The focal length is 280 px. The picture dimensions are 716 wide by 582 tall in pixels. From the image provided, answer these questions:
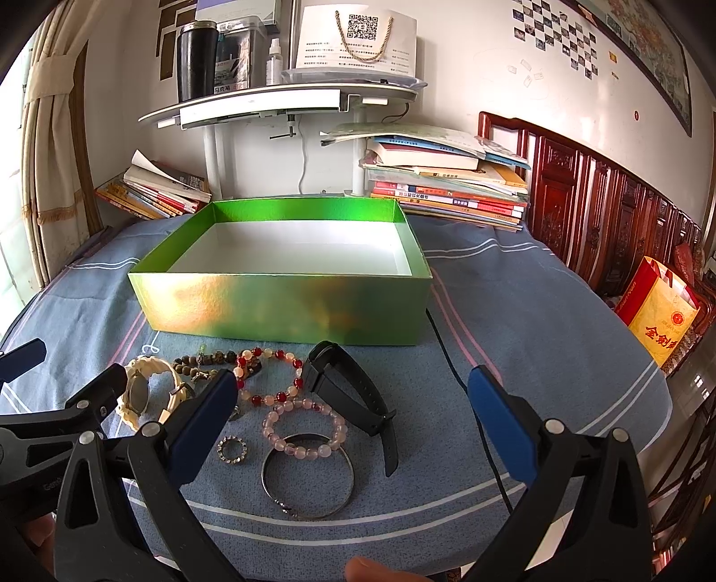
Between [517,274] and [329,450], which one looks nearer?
[329,450]

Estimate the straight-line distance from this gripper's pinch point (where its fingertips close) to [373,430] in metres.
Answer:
0.07

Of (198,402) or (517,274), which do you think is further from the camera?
(517,274)

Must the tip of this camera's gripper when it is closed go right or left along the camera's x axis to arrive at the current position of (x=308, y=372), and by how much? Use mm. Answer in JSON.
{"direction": "left", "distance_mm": 33}

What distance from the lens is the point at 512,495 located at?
122 mm

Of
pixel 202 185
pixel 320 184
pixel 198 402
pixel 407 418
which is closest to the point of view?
pixel 198 402

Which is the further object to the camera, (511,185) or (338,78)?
(511,185)

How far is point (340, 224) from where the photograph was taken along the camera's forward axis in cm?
38.2

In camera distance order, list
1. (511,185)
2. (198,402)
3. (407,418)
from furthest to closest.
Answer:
(511,185) > (407,418) > (198,402)

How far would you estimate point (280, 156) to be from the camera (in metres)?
0.61

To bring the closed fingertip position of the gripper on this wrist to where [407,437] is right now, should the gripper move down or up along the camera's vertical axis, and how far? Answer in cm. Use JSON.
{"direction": "down", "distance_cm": 6.5}

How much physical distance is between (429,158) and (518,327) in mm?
298

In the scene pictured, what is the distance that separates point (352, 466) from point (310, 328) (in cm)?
11.8

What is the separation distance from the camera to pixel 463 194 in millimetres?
438

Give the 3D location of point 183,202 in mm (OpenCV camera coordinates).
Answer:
(-371, -194, 495)

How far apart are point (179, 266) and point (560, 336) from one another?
17.90 inches

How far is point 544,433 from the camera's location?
0.190ft

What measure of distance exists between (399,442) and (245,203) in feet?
1.16

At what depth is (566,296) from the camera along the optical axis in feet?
1.01

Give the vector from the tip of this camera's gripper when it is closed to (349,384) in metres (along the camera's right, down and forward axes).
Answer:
(-0.004, 0.037, 0.080)

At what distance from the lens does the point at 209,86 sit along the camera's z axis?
31.6cm

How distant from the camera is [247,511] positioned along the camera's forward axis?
0.390ft

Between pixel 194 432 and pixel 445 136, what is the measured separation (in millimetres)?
467

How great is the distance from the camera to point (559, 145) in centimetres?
58.6

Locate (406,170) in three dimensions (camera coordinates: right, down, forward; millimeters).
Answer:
(87, -200, 422)

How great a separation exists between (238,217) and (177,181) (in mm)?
275

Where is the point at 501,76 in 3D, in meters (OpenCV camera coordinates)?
(0.404, -0.586, 0.499)
